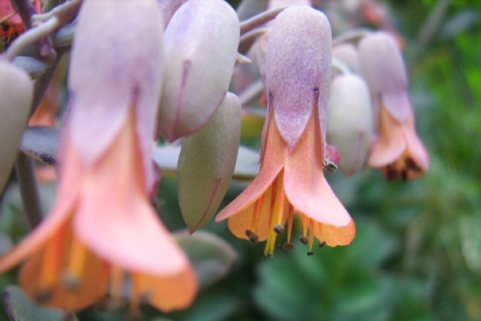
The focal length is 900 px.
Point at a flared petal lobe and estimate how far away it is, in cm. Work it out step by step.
Pixel: (125, 213)
Edges: (104, 154), (150, 273)
Apparent size = √((150 − 104)² + (273 − 154)²) = 128 px
Actual size ≈ 1.2 cm
Depth = focal length × actual size / apparent size = 900 × 1.2 / 128 = 8.4 cm
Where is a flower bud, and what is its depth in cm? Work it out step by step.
Pixel: (208, 164)
Edges: (189, 231), (232, 93)
Apparent size = √((232 − 189)² + (231 − 93)²) = 145 px
Actual size ≈ 1.6 cm
Depth = focal length × actual size / apparent size = 900 × 1.6 / 145 = 9.9 cm
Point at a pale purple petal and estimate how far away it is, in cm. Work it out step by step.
Pixel: (299, 70)
Edges: (291, 150), (302, 6)
Apparent size = √((302 − 291)² + (150 − 6)²) = 144 px
Actual size ≈ 1.7 cm
Depth = focal length × actual size / apparent size = 900 × 1.7 / 144 = 10.6 cm
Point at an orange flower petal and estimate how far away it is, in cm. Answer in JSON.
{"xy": [48, 222], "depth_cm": 8.2}
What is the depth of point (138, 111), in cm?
9.0
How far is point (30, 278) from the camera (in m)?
0.09
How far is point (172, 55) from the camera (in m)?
0.10
